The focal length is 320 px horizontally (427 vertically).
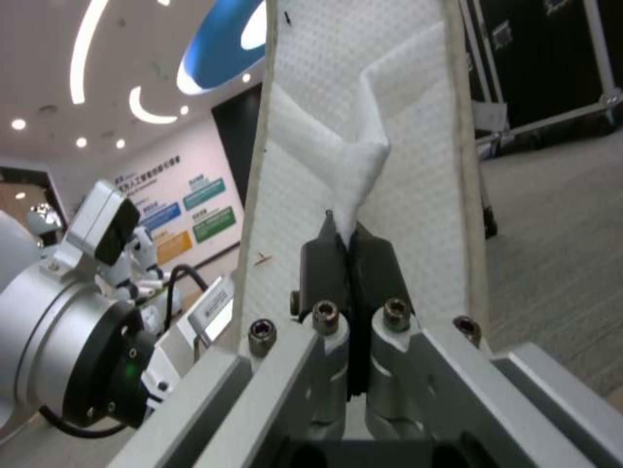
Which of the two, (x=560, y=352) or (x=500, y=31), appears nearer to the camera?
(x=560, y=352)

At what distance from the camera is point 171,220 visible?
213.55 inches

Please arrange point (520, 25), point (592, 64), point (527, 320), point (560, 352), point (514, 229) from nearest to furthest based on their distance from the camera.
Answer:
point (560, 352), point (527, 320), point (514, 229), point (592, 64), point (520, 25)

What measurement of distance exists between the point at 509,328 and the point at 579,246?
0.365 meters

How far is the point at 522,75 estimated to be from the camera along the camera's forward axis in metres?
1.935

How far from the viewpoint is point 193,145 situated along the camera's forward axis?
5.509 meters

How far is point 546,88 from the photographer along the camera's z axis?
6.015 feet

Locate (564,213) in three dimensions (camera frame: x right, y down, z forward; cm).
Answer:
(95.1, -6.1, 116.4)

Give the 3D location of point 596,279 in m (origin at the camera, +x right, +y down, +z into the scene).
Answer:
(0.733, 0.086, 0.797)

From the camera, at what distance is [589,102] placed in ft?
5.429

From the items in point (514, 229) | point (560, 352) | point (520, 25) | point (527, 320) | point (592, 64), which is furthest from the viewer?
point (520, 25)

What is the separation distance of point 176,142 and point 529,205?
5.436 metres

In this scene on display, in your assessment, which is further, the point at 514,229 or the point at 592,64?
the point at 592,64

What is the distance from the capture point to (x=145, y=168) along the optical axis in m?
5.504

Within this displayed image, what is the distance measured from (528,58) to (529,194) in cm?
80.8

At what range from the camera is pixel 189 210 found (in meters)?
5.490

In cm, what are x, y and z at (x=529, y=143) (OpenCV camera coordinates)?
(147.5, -46.5, 209.7)

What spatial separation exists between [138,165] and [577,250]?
6.037m

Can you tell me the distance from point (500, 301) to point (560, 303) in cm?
15.7

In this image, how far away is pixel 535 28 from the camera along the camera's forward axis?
1.781 metres

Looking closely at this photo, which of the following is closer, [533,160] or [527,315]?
[527,315]

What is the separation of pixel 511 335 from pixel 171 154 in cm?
574.6

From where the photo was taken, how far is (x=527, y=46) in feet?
6.064
